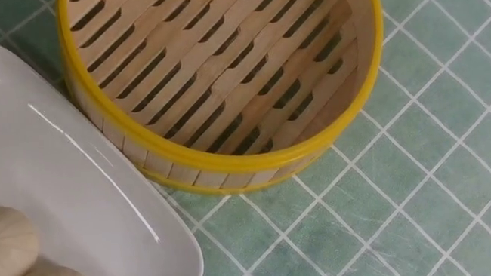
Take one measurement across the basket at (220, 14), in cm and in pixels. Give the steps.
Real span ≈ 21.3 cm
Edges: (63, 55), (380, 55)
Span in pixels = 380 − 63 = 317 px
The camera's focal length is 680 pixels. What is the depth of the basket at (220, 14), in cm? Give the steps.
Depth = focal length × real span ÷ span in pixels = 680 × 21.3 ÷ 317 = 45.7 cm
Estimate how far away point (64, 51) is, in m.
0.441
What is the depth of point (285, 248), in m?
0.491
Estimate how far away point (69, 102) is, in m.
0.490
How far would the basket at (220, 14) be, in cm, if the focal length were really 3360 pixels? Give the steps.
Depth = focal length × real span ÷ span in pixels = 3360 × 21.3 ÷ 317 = 225.8 cm
